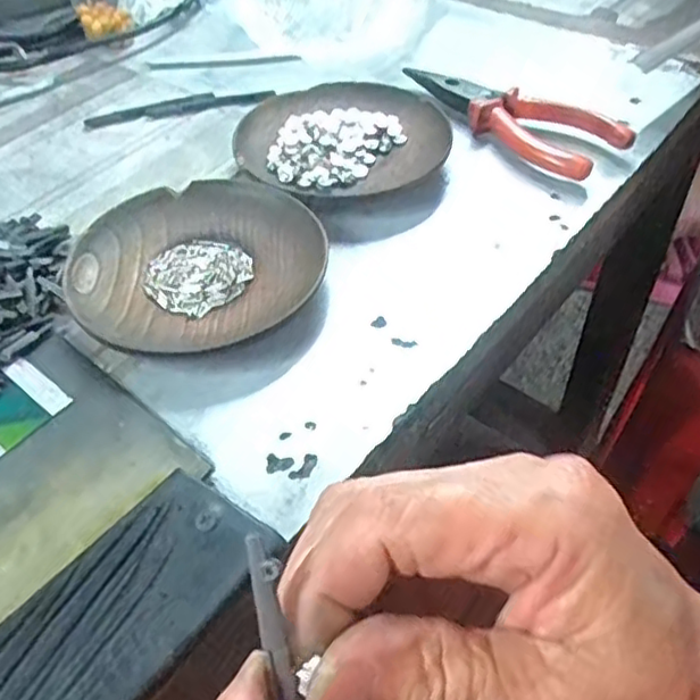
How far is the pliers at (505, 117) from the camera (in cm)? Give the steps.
Edges: (403, 69), (632, 145)
Actual size across the line of sight ≈ 13.8 cm
Size in pixels = √((632 − 403)² + (145 − 69)²) = 241 px
Focal length ≈ 730 px
Distance = focal length × actual size ÷ size in pixels = 730 × 13.8 ÷ 241 = 41.8 cm
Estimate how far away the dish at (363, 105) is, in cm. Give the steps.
Edges: (232, 140), (452, 140)
Actual size across the line of sight ≈ 12.0 cm
Size in pixels = 452 − 232 = 220 px
Distance = focal length × actual size ÷ size in pixels = 730 × 12.0 ÷ 220 = 39.8 cm
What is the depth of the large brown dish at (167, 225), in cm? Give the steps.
Edges: (62, 289), (329, 242)
Actual size across the line of sight ≈ 12.5 cm
Size in pixels = √((329 − 62)² + (289 − 242)²) = 271 px
Distance = focal length × actual size ÷ size in pixels = 730 × 12.5 ÷ 271 = 33.7 cm
